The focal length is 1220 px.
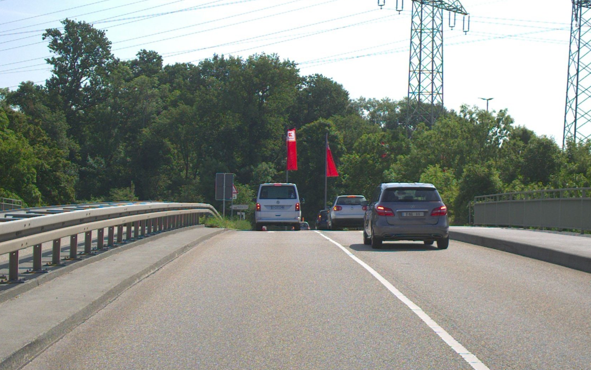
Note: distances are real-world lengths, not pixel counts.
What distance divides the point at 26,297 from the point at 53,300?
436mm

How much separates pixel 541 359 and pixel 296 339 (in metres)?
2.27

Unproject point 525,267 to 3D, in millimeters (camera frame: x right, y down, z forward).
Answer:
(3984, 1419, 21124)

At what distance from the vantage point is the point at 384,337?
11.4m

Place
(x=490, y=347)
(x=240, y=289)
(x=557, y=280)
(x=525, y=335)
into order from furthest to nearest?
(x=557, y=280) → (x=240, y=289) → (x=525, y=335) → (x=490, y=347)

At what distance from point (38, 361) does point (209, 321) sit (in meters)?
3.13

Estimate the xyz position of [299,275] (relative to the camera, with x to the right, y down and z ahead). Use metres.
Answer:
(0.07, 1.38, 18.68)

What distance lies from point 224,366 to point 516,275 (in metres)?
10.6

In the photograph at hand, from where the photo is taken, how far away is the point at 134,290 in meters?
15.5

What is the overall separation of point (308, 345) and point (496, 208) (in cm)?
3774

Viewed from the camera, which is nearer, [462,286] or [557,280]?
[462,286]

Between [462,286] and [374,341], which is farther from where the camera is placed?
[462,286]

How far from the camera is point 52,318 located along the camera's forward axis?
11.2 metres

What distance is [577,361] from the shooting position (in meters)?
9.85

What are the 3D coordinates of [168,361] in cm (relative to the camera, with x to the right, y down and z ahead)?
(-101, 139, 965)

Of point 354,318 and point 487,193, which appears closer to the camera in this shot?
point 354,318

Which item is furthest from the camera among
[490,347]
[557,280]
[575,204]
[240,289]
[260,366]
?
[575,204]

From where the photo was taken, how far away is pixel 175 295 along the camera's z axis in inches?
593

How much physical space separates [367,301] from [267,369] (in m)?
5.48

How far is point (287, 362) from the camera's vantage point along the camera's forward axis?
31.7 ft

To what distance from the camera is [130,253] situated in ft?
67.9

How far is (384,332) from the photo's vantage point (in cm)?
1167

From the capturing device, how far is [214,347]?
412 inches
